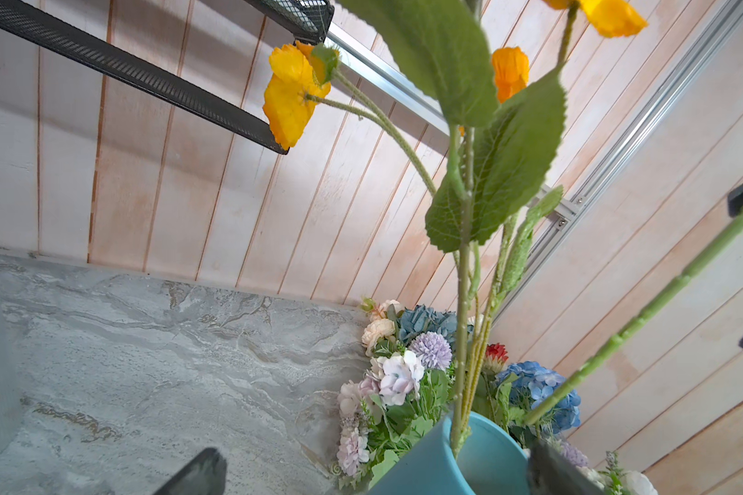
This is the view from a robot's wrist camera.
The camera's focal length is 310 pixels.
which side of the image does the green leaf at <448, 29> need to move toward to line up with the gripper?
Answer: left
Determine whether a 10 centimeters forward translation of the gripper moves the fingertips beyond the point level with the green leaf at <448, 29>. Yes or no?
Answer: yes
